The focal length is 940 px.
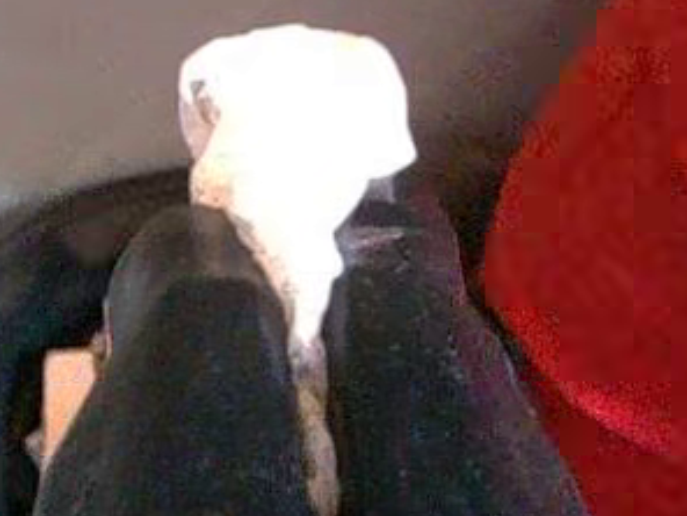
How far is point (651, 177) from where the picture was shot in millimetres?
268

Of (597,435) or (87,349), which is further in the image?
(87,349)

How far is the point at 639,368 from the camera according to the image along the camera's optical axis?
335 millimetres

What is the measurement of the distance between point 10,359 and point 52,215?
0.086m

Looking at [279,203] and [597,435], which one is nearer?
[279,203]

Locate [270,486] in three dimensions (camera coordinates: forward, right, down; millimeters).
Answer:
(58, -5, 14)

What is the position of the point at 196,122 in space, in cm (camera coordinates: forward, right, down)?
(8.9, -1.4, -1.3)

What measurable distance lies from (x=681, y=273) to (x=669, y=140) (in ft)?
0.152

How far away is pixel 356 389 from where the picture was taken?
67 millimetres

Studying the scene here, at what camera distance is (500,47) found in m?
0.372

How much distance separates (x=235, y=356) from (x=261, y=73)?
37 mm

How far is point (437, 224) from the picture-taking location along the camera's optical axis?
84 millimetres

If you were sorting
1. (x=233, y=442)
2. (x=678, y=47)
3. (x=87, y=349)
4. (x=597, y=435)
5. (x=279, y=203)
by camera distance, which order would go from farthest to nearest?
(x=87, y=349)
(x=597, y=435)
(x=678, y=47)
(x=279, y=203)
(x=233, y=442)

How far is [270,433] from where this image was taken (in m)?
0.060

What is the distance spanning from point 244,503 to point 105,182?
0.375 m

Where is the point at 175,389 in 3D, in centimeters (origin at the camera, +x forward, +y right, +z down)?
(6.2, -1.1, 0.9)

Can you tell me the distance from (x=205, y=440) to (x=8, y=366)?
1.420 feet

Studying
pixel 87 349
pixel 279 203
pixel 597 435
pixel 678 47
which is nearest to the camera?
pixel 279 203

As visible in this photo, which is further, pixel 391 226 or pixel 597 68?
pixel 597 68

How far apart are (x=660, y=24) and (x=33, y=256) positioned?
295mm

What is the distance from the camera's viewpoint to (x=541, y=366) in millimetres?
379

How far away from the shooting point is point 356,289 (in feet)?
0.242

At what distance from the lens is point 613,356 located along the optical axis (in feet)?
1.115
